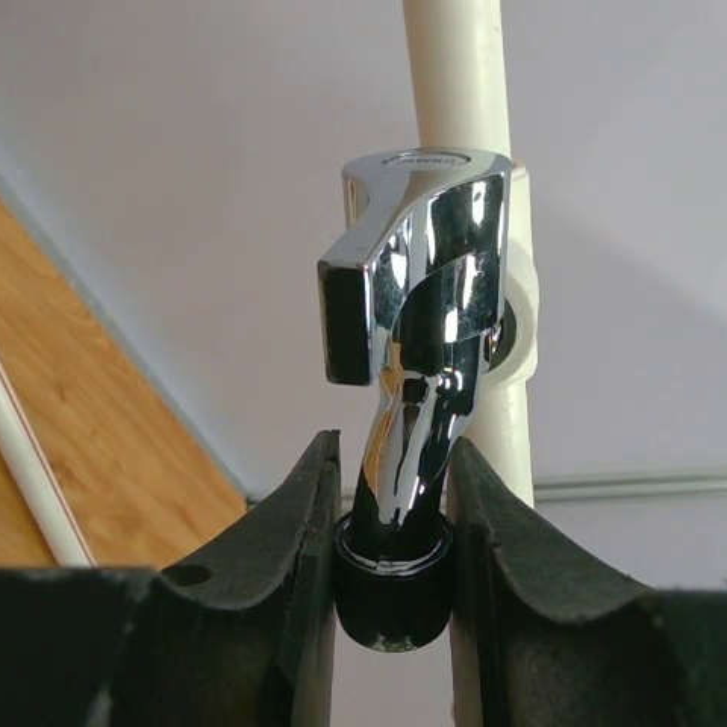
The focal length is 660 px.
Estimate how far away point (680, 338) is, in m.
0.696
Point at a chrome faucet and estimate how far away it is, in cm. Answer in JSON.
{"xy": [412, 265], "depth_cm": 10.9}
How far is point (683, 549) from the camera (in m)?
0.851
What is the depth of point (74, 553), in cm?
53.0
